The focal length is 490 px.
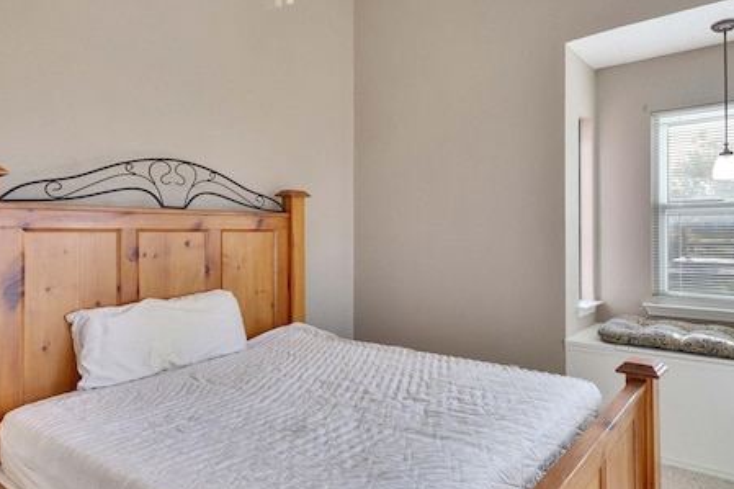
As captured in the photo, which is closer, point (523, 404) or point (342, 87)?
point (523, 404)

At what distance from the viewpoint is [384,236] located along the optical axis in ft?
12.1

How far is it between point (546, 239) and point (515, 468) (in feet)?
6.07

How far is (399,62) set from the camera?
3573mm

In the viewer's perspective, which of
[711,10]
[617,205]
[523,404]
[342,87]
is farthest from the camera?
[342,87]

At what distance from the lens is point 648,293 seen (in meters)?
3.08

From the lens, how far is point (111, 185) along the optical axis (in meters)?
2.66

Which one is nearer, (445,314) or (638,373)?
(638,373)

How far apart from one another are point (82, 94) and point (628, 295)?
3.41 m

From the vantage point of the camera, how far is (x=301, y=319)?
10.9 feet

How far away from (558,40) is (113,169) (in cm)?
260

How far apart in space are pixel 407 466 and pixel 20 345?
1838 millimetres

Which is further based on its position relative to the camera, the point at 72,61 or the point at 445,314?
the point at 445,314

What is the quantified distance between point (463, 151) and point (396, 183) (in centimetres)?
59

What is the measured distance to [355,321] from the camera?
3898mm

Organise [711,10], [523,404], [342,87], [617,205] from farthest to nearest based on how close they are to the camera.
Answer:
1. [342,87]
2. [617,205]
3. [711,10]
4. [523,404]

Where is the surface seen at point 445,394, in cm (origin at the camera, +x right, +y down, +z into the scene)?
(31, 57, 186)

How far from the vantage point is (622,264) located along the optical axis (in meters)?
3.19

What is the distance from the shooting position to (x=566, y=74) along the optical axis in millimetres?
2824

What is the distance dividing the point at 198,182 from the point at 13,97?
896 millimetres

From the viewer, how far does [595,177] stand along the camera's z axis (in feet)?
10.7

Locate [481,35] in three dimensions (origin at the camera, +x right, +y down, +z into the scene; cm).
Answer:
(77, -140, 315)

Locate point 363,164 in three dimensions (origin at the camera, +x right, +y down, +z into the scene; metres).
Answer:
(-0.01, -0.63, 3.81)
